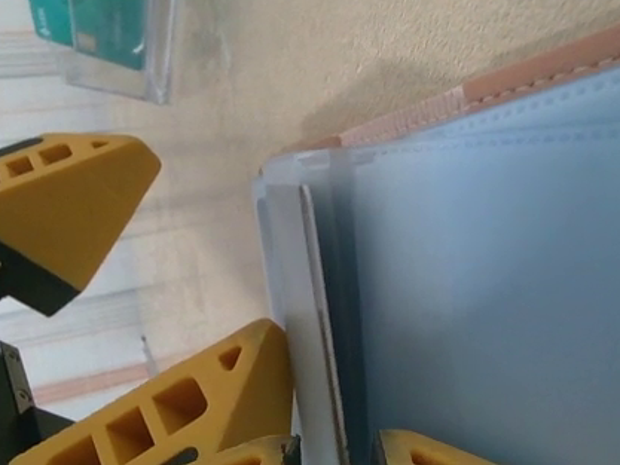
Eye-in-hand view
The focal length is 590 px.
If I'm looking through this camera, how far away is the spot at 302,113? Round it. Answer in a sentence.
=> In camera coordinates, the spot at 302,113 has a depth of 14 cm.
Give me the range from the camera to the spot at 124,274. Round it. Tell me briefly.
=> The depth of the spot at 124,274 is 79 cm.
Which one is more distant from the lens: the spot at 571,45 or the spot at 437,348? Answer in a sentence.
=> Of the spot at 571,45 and the spot at 437,348, the more distant from the viewpoint is the spot at 437,348.
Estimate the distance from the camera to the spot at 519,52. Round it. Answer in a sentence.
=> From the viewpoint of this photo, the spot at 519,52 is 7 cm away.
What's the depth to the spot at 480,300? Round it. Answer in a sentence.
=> Relative to the camera, the spot at 480,300 sits at a depth of 8 cm.
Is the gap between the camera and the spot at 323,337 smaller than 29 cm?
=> Yep.
